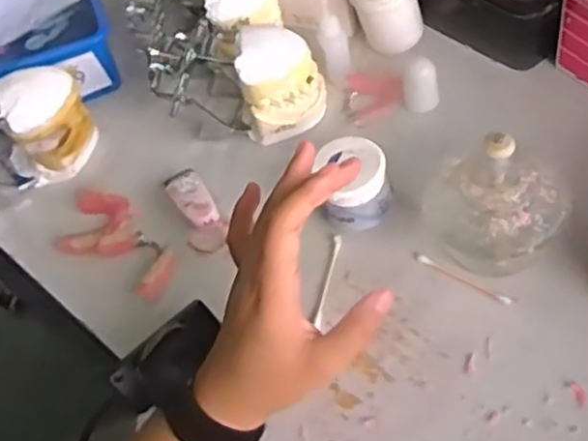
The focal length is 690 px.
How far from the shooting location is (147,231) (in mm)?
527

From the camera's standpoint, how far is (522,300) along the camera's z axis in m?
0.432

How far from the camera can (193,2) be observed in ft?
1.937

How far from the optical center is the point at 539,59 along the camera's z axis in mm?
548

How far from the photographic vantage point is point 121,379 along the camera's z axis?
440 millimetres

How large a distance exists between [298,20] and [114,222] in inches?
9.62

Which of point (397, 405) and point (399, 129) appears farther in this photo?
point (399, 129)

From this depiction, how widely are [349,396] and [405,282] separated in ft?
0.282

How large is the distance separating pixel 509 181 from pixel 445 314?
0.321 ft

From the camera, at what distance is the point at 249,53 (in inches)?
20.40

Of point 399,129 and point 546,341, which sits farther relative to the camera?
point 399,129

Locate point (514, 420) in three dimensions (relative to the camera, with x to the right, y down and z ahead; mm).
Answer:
(130, 117, 390)

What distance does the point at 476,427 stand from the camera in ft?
1.291

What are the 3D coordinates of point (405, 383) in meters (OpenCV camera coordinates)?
(0.071, 0.100, 0.421)

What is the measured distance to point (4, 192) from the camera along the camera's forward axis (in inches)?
22.88

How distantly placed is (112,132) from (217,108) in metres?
0.088

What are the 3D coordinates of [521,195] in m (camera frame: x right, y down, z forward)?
(0.139, -0.015, 0.398)

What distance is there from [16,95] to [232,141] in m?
0.157

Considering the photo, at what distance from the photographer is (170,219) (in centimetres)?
52.8

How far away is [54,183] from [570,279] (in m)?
0.402
